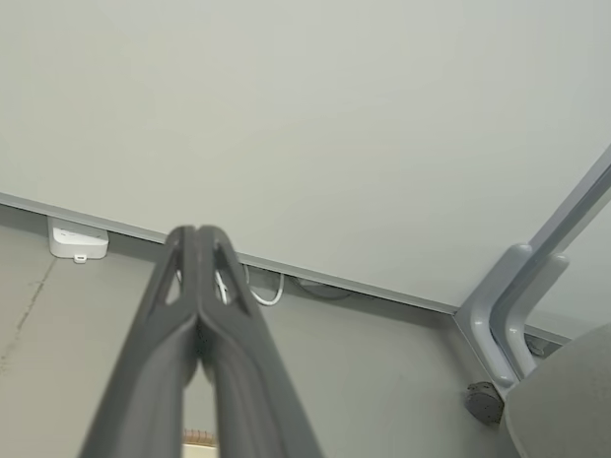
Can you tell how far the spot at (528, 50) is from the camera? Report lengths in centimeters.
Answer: Estimated at 68.2 centimeters.
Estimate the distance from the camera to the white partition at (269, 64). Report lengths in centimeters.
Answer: Depth: 63.5 centimeters.
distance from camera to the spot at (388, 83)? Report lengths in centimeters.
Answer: Maybe 67.8 centimeters.
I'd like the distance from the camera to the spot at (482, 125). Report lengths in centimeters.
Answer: It's about 73.9 centimeters away.
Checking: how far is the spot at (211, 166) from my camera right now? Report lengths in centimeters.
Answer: About 71.1 centimeters.
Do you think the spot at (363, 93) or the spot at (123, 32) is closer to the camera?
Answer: The spot at (123, 32), I think.
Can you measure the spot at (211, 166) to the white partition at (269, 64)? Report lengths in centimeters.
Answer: About 17.4 centimeters apart.
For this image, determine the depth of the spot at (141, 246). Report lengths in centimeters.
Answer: It's roughly 84.2 centimeters from the lens.
